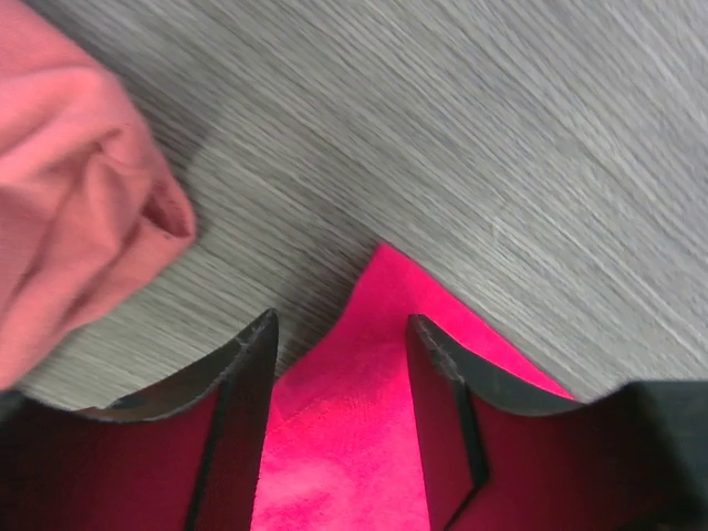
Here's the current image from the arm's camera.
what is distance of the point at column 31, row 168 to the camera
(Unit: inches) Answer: Its depth is about 3.9 in.
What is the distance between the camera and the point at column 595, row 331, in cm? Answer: Maybe 18.2 cm.
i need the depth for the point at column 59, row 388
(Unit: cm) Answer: Approximately 14.7 cm.
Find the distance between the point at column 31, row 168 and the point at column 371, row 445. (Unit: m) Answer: About 0.140 m.
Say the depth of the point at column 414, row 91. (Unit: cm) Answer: I'd say 13.8 cm.
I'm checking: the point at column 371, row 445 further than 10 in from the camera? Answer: No
